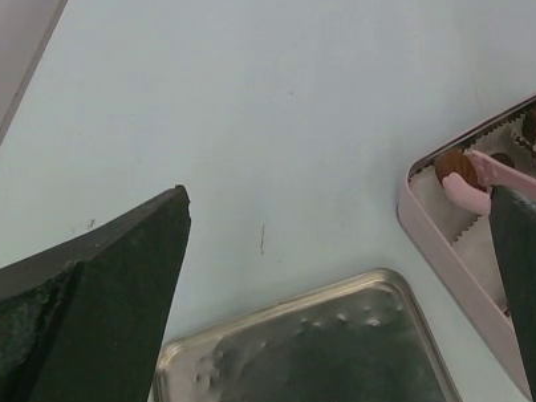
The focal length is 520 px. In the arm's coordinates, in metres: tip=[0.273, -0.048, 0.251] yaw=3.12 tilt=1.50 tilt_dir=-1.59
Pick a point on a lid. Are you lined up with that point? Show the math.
Lid: pixel (315, 376)
Where the gripper would land if lowered vertically: (349, 375)
Offset right in the image: about -0.023 m
Offset up in the image: about 0.000 m
Image right, in the arm's axes = (cos(yaw), sin(yaw)) = (cos(3.12), sin(3.12)) = (-1.000, 0.022)
Image up, in the arm's axes = (-sin(yaw), cos(yaw)) = (-0.022, -1.000)
Move = offset right * image right + offset up * image up = -0.023 * (-1.000, 0.022) + 0.000 * (-0.022, -1.000) = (0.023, -0.001) m
Target = tip + move = (0.273, -0.048) + (0.023, -0.001) = (0.296, -0.049) m
Length of the move = sqrt(0.023^2 + (-0.001)^2) = 0.023 m
Lined up (within 0.02 m)? 0.023 >= 0.02, so no
